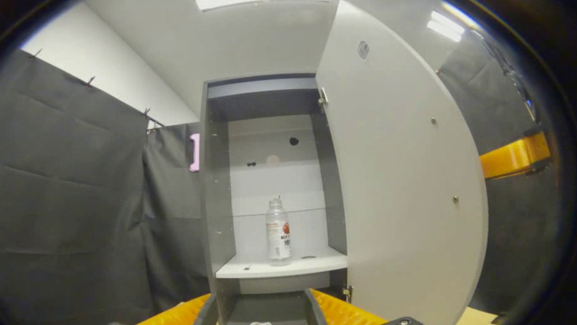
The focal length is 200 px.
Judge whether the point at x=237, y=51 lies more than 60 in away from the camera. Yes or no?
yes

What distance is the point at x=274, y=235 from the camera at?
approx. 0.501 m

